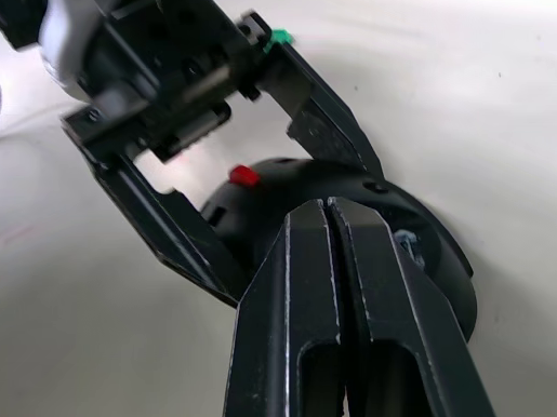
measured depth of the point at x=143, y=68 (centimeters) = 12.6
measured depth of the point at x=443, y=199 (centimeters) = 16.1
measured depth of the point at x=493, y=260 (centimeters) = 13.7
